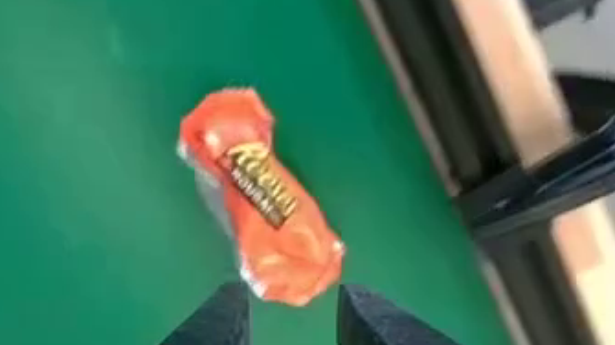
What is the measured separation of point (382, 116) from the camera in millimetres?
214

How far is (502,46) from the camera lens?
207 millimetres

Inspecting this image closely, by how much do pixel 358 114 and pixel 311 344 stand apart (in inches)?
3.51

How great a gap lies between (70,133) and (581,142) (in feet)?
0.564

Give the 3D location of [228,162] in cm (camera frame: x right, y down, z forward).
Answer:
(-2.6, -0.3, 19.2)

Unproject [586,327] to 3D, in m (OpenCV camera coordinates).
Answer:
(0.099, 0.055, 0.218)

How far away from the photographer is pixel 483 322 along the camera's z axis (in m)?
0.231

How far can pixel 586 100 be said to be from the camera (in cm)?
22.3

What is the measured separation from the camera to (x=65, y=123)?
8.16 inches

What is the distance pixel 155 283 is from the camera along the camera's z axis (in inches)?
8.66

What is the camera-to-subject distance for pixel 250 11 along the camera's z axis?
205 mm

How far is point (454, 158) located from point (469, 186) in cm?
1.0

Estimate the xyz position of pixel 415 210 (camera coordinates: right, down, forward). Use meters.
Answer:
(0.039, 0.014, 0.221)

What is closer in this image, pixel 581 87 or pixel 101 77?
pixel 101 77

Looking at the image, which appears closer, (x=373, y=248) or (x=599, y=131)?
(x=599, y=131)

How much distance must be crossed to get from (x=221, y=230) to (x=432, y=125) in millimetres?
84

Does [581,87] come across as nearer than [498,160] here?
No

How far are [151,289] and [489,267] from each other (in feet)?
0.416

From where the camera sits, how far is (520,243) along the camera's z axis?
202mm

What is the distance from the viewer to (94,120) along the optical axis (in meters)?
0.208
